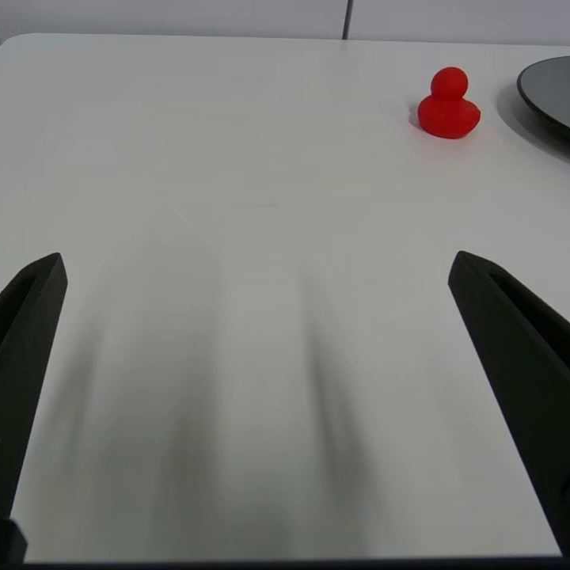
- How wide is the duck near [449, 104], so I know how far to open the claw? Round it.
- About 4 centimetres
